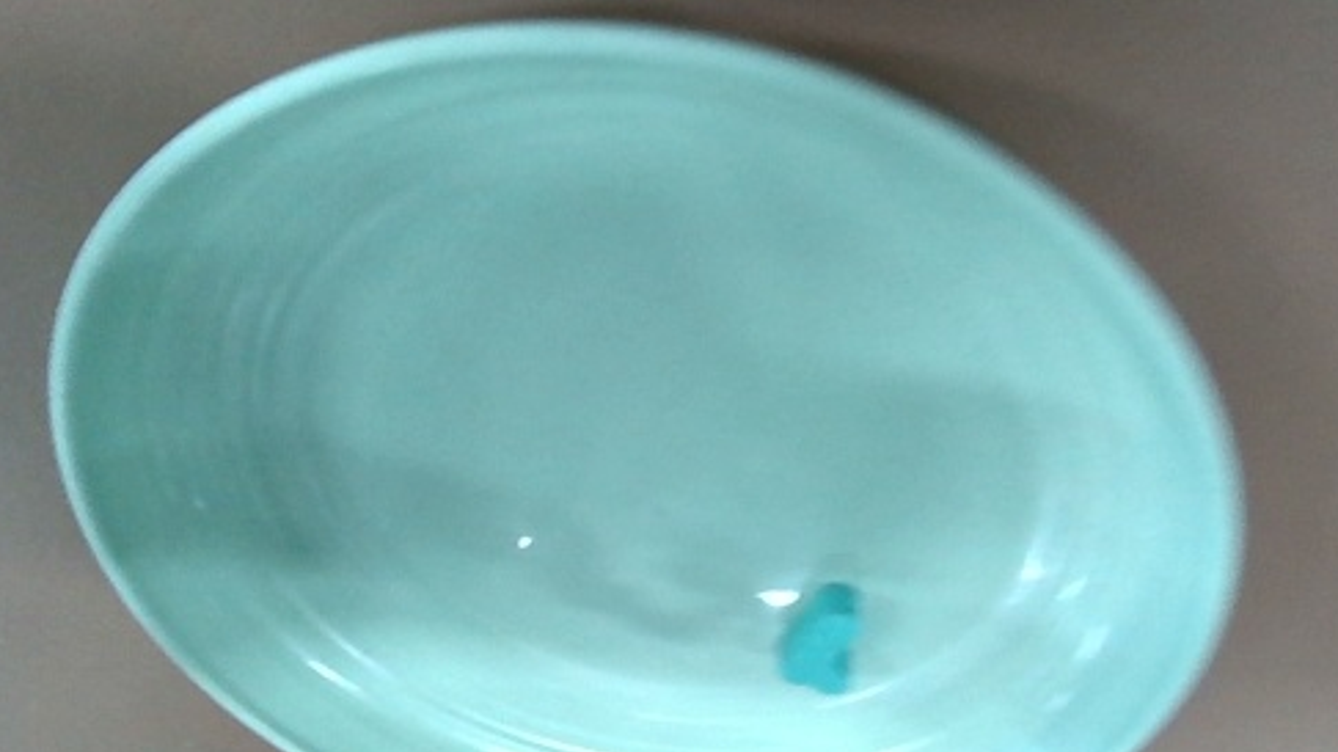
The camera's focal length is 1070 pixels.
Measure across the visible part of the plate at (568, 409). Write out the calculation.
True size ≈ 18.2 cm
Edges: (53, 394), (1238, 497)
Apparent size = sqrt((1238 - 53)^2 + (497 - 394)^2) = 1189 px
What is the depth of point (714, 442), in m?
0.192
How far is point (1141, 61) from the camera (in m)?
0.146
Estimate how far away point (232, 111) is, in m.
0.132
